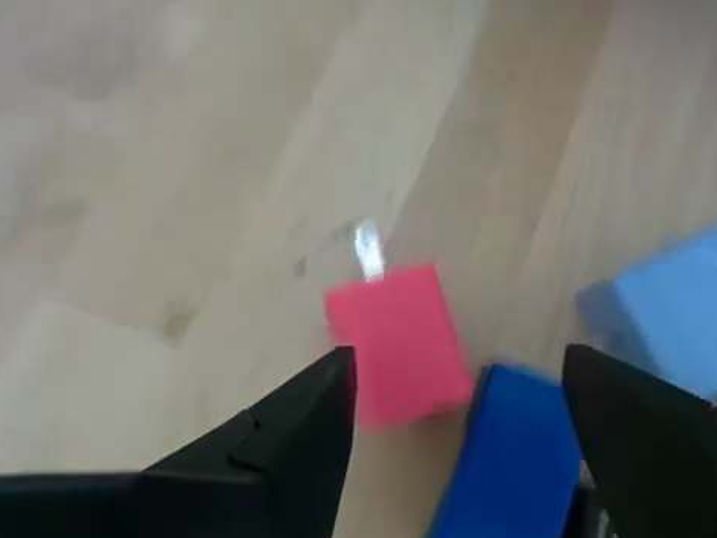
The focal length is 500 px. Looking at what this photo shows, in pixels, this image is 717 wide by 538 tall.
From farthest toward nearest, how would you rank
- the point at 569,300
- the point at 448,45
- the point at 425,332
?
the point at 448,45, the point at 569,300, the point at 425,332

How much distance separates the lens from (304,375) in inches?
3.60

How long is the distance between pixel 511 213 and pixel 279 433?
4.99 inches

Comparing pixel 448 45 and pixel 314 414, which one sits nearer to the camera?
pixel 314 414

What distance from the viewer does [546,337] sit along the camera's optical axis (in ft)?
0.522

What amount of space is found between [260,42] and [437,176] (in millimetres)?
82

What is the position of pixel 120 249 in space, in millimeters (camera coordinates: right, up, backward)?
(-75, 6, -167)

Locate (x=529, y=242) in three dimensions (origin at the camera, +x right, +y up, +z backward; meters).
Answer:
(0.059, 0.009, -0.167)

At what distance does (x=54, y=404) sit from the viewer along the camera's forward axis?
0.155 meters

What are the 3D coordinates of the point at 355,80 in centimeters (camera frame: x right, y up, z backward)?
(-0.1, 6.8, -18.2)

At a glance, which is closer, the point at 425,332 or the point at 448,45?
the point at 425,332

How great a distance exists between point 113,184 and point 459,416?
0.136 meters

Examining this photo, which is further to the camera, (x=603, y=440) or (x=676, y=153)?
(x=676, y=153)

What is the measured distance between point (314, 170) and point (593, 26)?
0.126 metres

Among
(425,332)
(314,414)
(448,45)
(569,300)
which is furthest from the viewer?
(448,45)

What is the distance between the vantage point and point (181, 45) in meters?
0.185

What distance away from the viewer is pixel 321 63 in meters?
0.183

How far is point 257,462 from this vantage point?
61 millimetres

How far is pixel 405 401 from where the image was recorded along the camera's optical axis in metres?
0.124

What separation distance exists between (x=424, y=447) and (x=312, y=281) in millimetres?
63

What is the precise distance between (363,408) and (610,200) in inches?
4.61

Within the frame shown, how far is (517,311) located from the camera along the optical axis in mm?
161

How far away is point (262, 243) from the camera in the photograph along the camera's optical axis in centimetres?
16.7
